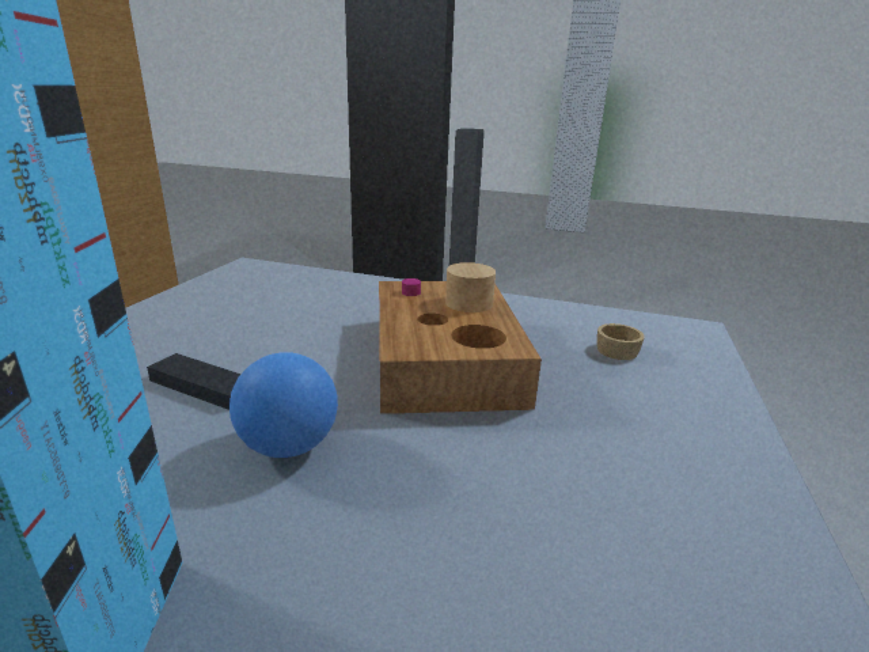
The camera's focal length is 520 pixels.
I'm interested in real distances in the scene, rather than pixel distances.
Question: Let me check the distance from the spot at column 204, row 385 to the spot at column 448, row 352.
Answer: 16 cm

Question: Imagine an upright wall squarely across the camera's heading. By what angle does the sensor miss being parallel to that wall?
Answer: 24 degrees

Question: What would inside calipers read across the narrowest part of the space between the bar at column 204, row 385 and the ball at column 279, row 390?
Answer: 3 cm

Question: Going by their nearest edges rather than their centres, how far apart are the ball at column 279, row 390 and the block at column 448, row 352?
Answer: 3 cm

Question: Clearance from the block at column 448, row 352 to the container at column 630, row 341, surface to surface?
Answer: 7 cm

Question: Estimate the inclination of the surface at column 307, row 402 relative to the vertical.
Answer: 28 degrees

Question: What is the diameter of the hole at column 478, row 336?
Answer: 4 cm

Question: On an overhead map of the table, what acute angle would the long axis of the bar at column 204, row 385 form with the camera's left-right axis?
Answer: 26 degrees

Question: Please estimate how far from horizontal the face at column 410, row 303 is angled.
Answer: 0 degrees

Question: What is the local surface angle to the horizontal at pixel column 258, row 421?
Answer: 76 degrees

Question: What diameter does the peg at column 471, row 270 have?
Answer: 4 cm

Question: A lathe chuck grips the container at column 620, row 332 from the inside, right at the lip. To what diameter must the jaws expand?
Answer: 3 cm

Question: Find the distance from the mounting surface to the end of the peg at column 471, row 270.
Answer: 3 cm

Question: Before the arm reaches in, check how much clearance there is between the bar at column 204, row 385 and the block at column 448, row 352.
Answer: 8 cm

